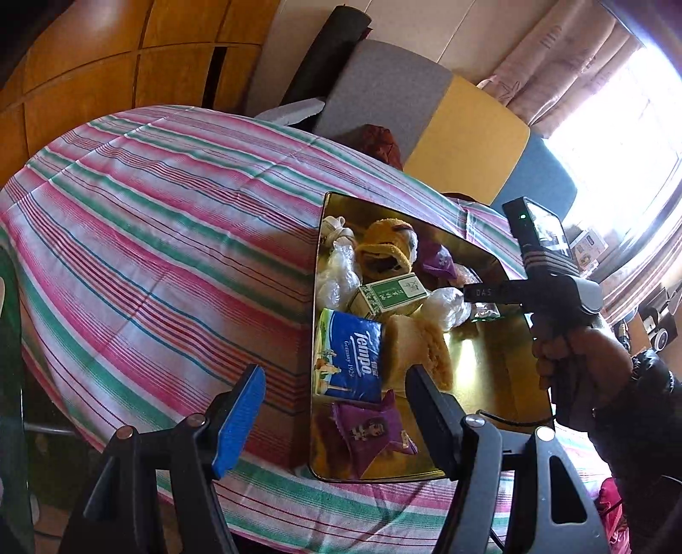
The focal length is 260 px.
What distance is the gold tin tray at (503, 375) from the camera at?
275 millimetres
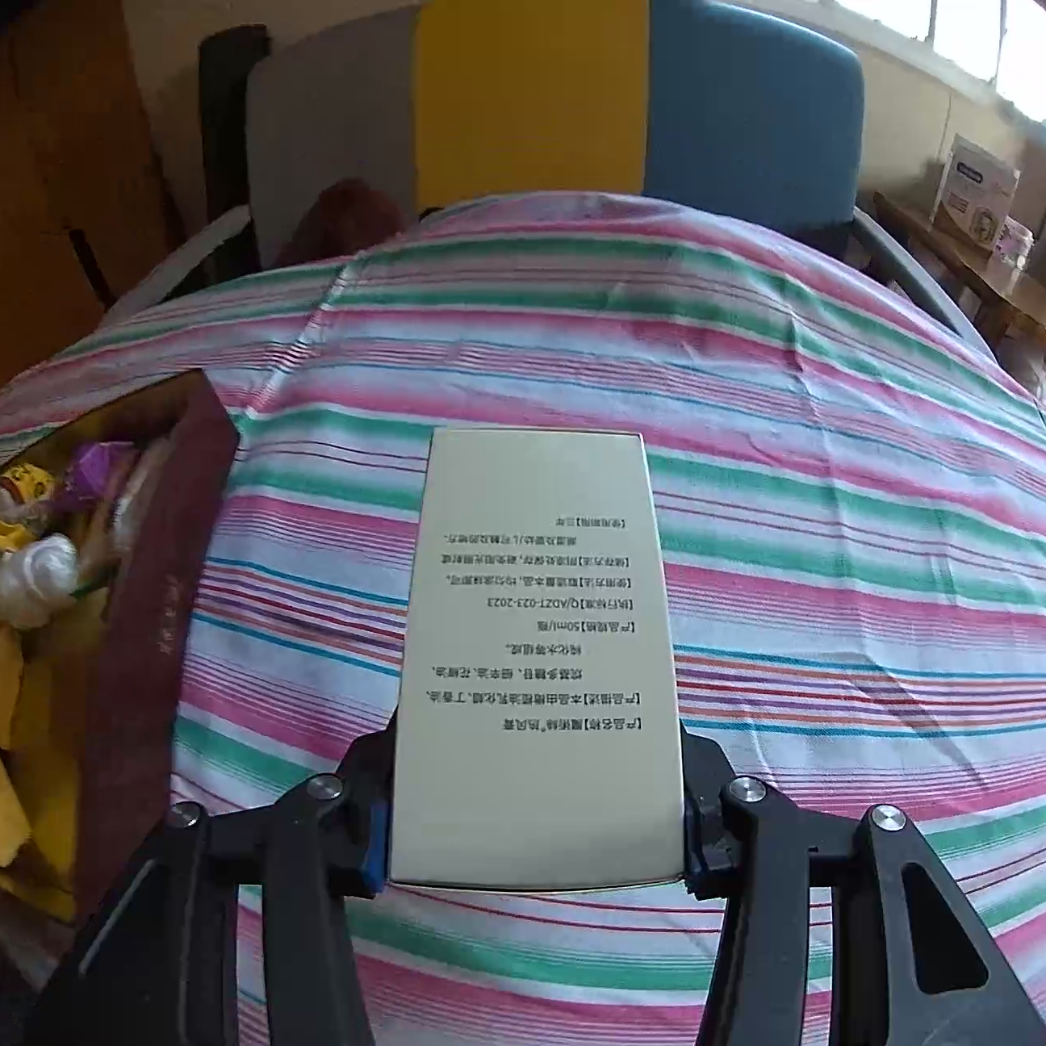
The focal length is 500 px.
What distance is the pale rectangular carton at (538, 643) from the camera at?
89 millimetres
